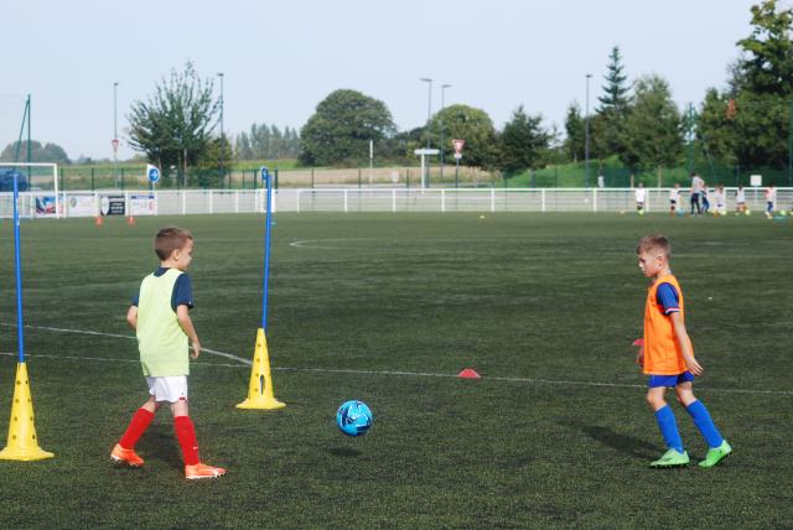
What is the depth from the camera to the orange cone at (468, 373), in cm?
1132.0
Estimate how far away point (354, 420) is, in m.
8.172
